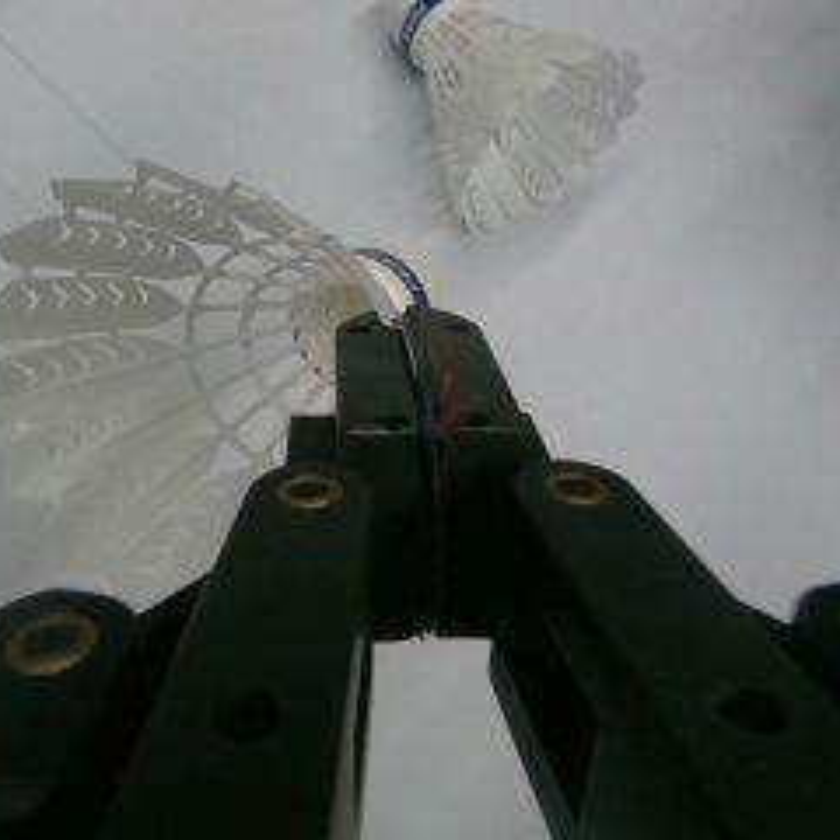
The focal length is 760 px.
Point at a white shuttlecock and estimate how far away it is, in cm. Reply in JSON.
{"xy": [526, 85], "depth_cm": 19.6}
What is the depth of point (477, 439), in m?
0.088
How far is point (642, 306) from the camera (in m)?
0.254
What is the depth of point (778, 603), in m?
0.241
